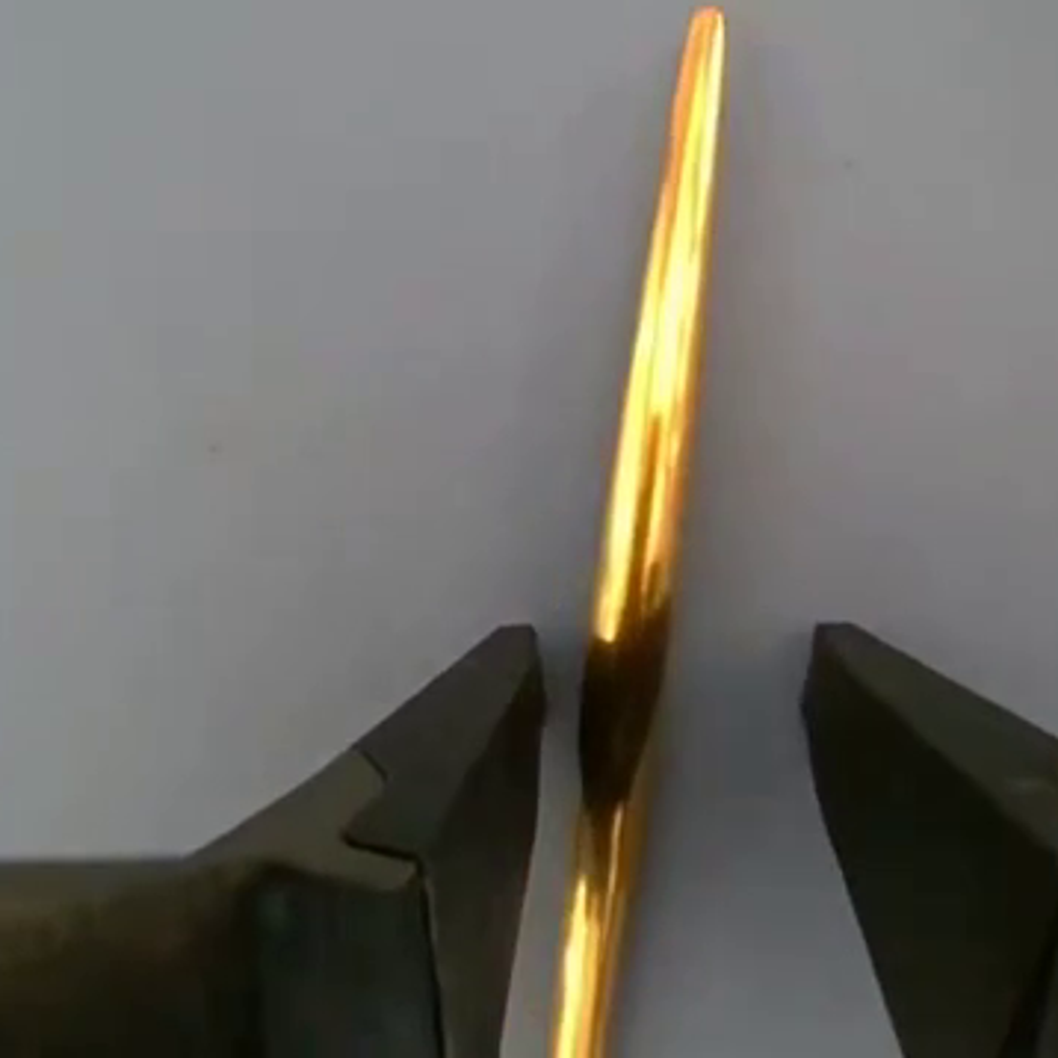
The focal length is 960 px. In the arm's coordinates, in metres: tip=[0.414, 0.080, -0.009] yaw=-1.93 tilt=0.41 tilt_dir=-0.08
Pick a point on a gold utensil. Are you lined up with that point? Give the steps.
Gold utensil: at (651, 438)
Spot straight below the gripper: (673, 688)
Gap right in the image ≈ -0.002 m
Gap up in the image ≈ 0.027 m
Image right, in the arm's axes = (cos(yaw), sin(yaw)) = (cos(-1.93), sin(-1.93)) = (-0.352, -0.936)
Image up, in the arm's axes = (-sin(yaw), cos(yaw)) = (0.936, -0.352)
Move = gap right · image right + gap up · image up = -0.002 · (-0.352, -0.936) + 0.027 · (0.936, -0.352) = (0.026, -0.008) m
Target = tip + move = (0.414, 0.080) + (0.026, -0.008) = (0.440, 0.072) m
Length of the move = √(0.026² + (-0.008)²) = 0.027 m
Lined up (within 0.02 m)? 0.027 ≥ 0.02, so no
